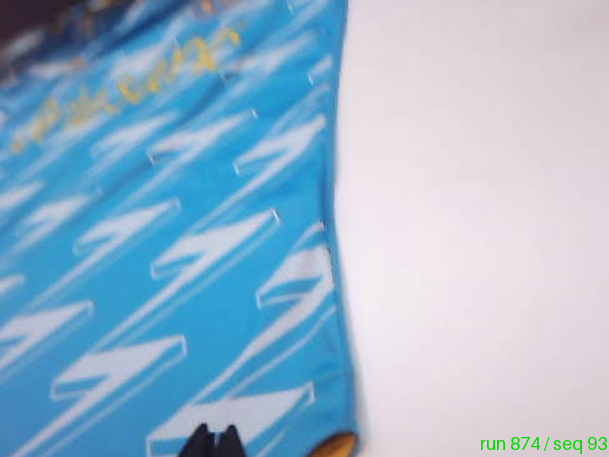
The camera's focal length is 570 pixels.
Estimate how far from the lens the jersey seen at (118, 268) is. 37.9 centimetres
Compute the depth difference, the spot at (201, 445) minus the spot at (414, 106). -25.8 centimetres
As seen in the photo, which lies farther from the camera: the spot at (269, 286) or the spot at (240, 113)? The spot at (240, 113)
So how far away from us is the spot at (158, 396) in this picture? 29.5 centimetres
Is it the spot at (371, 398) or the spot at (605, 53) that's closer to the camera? The spot at (371, 398)
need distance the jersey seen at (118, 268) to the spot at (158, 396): 11.5 centimetres
